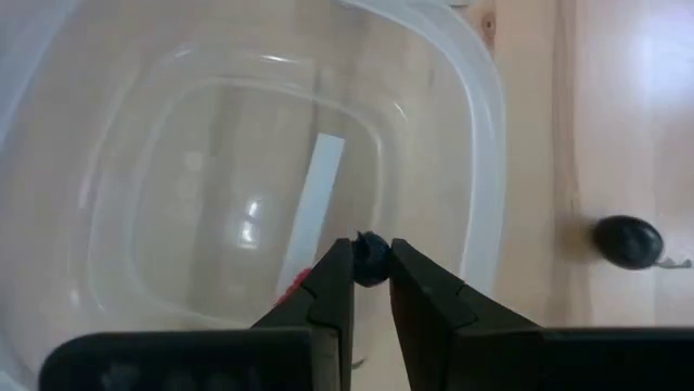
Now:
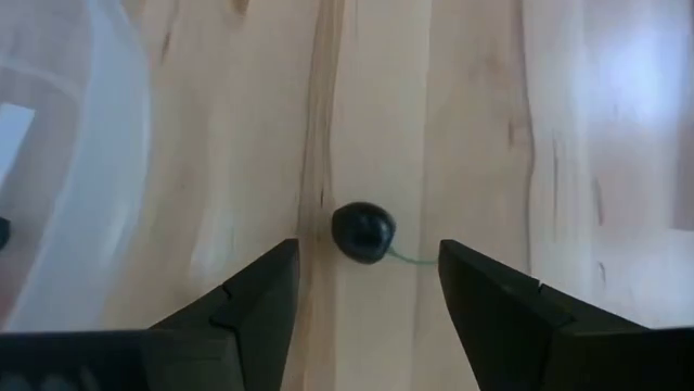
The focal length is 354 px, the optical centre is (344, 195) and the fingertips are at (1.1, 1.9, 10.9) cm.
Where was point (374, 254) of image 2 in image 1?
[643, 262]
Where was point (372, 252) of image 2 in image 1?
[642, 260]
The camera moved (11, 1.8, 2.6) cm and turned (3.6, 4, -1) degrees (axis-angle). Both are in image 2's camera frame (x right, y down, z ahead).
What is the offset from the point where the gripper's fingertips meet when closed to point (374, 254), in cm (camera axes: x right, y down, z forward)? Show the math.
Same point in image 1: (643, 262)
Lens distortion: small
With the camera's turn undone = (643, 262) rotated by (-3.6, -4, 1) degrees = (605, 286)
Disparity in x = 605 − 374 = 231 px
Pixels from centre = 605 − 344 = 261 px
Depth = (focal length × move right − pixels from centre × move ahead) ÷ disparity = (354 × 11 − 261 × 2.6) ÷ 231 = (3894 − 678.6) ÷ 231 = 3215.4 ÷ 231 = 13.9 cm
Right of the camera = (x − centre x) × depth ÷ focal length = (374 − 344) × 13.9 ÷ 354 = 1.2 cm
Down from the camera = (y − centre y) × depth ÷ focal length = (254 − 195) × 13.9 ÷ 354 = 2.3 cm
Offset = (right, down, depth) − fingertips = (1.2, 2.3, 13.9) − (1.1, 1.9, 10.9) = (0.1, 0.4, 3.0) cm
Between the fingers? no
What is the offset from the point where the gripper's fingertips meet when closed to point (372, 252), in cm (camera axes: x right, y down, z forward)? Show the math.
Same point in image 1: (642, 260)
Lens distortion: small
With the camera's turn undone = (642, 260) rotated by (-3.6, -4, 1) degrees = (604, 284)
Disparity in x = 604 − 372 = 232 px
Pixels from centre = 604 − 344 = 260 px
Depth = (focal length × move right − pixels from centre × move ahead) ÷ disparity = (354 × 11 − 260 × 2.6) ÷ 232 = (3894 − 676) ÷ 232 = 3218 ÷ 232 = 13.9 cm
Right of the camera = (x − centre x) × depth ÷ focal length = (372 − 344) × 13.9 ÷ 354 = 1.1 cm
Down from the camera = (y − centre y) × depth ÷ focal length = (252 − 195) × 13.9 ÷ 354 = 2.2 cm
Offset = (right, down, depth) − fingertips = (1.1, 2.2, 13.9) − (1.1, 1.9, 10.9) = (0.0, 0.3, 3.0) cm
Between the fingers? no
